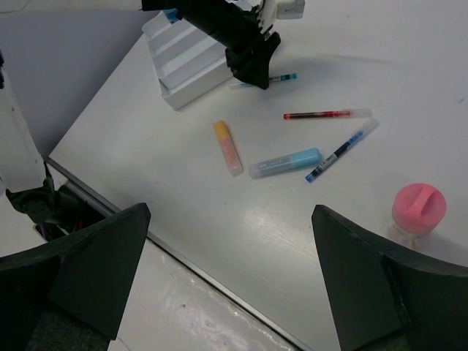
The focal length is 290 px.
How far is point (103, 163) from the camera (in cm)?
65.1
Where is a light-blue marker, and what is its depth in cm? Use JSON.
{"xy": [297, 160], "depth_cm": 44.8}
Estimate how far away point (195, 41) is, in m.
0.706
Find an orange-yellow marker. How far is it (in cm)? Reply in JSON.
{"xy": [229, 153], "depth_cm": 51.2}
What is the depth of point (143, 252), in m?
0.497
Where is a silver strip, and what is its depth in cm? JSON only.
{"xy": [96, 201], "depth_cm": 60.4}
